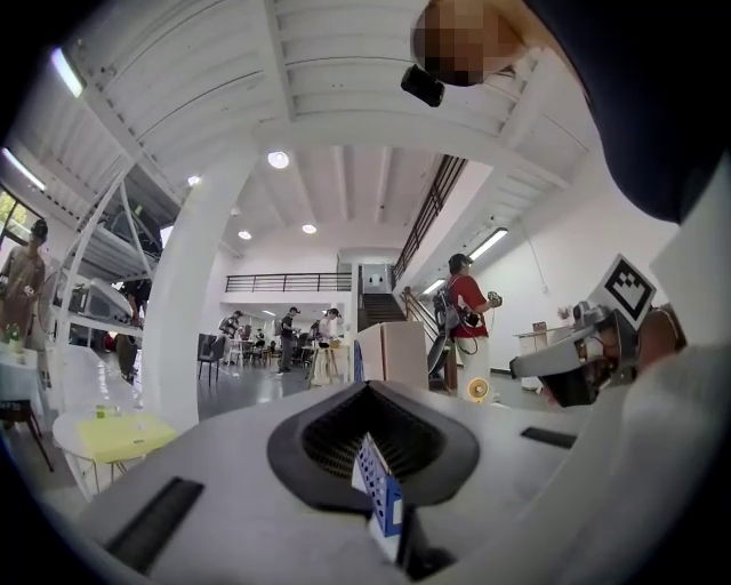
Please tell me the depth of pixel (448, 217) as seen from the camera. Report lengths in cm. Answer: 241.2
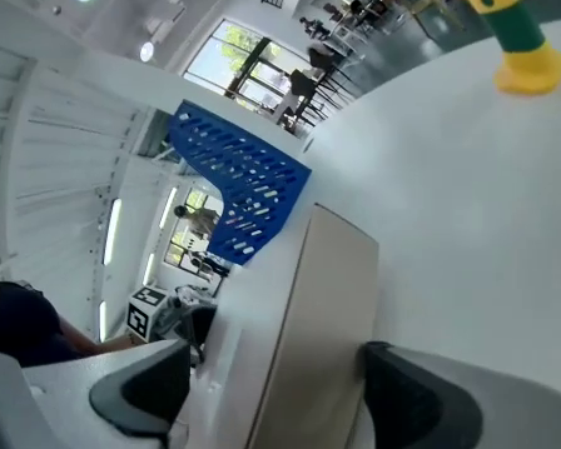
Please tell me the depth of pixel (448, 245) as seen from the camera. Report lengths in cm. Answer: 9.1
